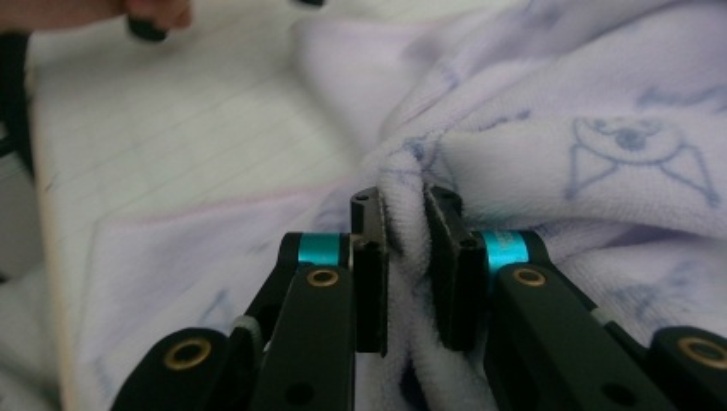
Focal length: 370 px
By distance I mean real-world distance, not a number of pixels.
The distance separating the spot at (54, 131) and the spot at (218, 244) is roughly 15cm.
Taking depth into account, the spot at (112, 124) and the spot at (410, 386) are 22cm apart.
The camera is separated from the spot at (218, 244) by 16cm.
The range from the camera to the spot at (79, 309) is 15cm.
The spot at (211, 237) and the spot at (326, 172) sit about 6cm from each other.
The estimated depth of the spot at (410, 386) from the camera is 9cm.
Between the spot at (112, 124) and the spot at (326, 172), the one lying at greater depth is the spot at (112, 124).
